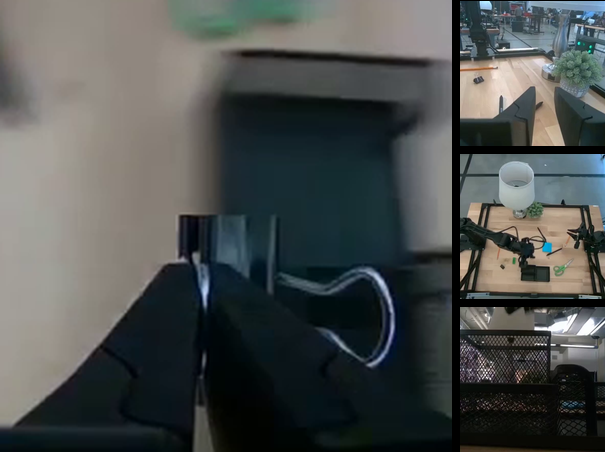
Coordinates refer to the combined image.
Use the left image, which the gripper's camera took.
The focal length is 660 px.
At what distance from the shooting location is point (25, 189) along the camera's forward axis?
0.304 m

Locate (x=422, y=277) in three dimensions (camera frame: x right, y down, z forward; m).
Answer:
(0.093, 0.024, 0.344)

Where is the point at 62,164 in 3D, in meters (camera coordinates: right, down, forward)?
(-0.079, -0.029, 0.312)

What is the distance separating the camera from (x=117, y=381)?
66 millimetres

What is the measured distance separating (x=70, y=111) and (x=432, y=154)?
19.1cm

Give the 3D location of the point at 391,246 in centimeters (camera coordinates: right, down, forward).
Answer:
(8.0, 1.0, 34.8)

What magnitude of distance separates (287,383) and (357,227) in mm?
282

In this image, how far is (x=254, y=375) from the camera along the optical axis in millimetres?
71

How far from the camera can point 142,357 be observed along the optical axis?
0.072m

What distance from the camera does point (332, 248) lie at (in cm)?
33.8

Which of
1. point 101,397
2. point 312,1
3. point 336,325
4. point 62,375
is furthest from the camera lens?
point 312,1

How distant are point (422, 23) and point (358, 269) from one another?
0.157 metres

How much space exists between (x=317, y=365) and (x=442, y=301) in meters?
0.285

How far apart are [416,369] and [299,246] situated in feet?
0.251

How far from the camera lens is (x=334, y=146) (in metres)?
0.353

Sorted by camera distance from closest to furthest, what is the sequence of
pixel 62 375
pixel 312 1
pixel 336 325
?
pixel 62 375 < pixel 336 325 < pixel 312 1

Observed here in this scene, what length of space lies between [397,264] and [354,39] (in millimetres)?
126

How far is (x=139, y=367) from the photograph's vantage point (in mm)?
70

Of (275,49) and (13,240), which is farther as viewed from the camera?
(275,49)

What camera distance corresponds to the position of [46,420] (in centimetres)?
5.9

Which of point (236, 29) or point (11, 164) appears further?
point (236, 29)

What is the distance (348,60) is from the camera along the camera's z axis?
353mm

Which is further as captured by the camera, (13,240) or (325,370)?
(13,240)
